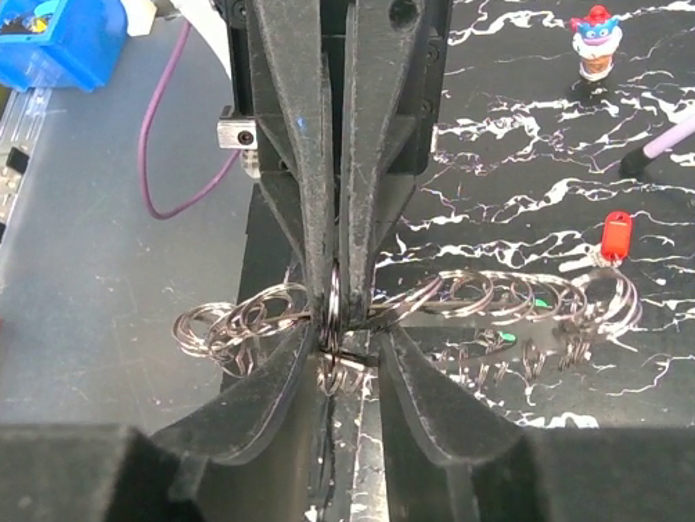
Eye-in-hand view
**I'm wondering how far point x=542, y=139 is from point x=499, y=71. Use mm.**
Around 99 mm.

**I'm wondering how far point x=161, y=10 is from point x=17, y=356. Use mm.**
Around 528 mm.

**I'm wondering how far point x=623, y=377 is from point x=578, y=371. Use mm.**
Around 36 mm.

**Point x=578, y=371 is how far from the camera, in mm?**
457 mm or so.

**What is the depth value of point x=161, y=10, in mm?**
That's 810 mm.

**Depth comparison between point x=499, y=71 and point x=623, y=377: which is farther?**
point x=499, y=71

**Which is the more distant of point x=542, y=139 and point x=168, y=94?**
The more distant is point x=168, y=94.

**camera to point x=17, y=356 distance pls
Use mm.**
Its depth is about 658 mm.

